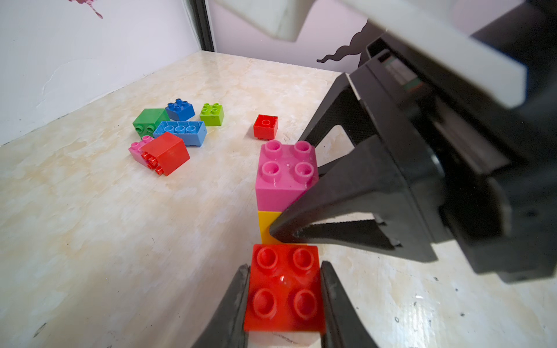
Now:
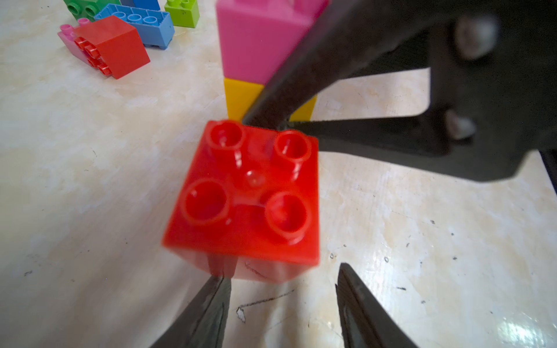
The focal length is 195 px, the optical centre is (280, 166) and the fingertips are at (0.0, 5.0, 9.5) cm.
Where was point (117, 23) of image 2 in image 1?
[169, 137]
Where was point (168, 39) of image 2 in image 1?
[202, 139]
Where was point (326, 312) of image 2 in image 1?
out of view
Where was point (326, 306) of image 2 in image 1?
out of view
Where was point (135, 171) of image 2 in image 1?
[183, 252]
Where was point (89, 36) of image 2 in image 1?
[151, 151]
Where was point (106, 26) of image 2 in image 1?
[162, 141]
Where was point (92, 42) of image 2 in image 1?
[154, 155]
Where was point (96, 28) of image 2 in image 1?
[155, 143]
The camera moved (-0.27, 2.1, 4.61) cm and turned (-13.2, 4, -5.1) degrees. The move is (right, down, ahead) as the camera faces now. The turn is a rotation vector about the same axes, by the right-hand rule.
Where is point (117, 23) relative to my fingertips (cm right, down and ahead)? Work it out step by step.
Same point in image 1: (169, 137)
Lens distortion: small, but non-square pixels can throw off triangulation
Depth ~ 18.2 cm
Right of the camera ~ -15.3 cm
Down from the camera ~ -12.5 cm
Offset = (right, down, depth) - fingertips = (-15.3, -12.5, 18.2) - (0.0, 5.0, 9.5) = (-15.3, -17.5, 8.7) cm
Between the fingers? no
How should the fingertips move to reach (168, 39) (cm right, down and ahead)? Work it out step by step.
Same point in image 1: (202, 139)
Lens distortion: small, but non-square pixels can throw off triangulation
Depth ~ 22.1 cm
Right of the camera ~ -12.8 cm
Down from the camera ~ -13.5 cm
Offset = (right, down, depth) - fingertips = (-12.8, -13.5, 22.1) - (0.0, 5.0, 9.5) = (-12.8, -18.5, 12.6) cm
Between the fingers? no
